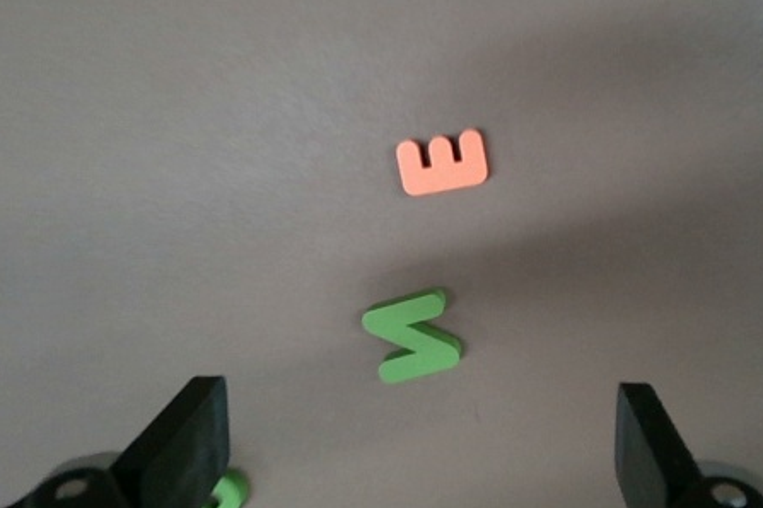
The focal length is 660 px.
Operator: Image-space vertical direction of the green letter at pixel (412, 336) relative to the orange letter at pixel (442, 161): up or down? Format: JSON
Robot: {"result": "down"}
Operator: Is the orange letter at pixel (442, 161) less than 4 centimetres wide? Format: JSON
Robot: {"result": true}
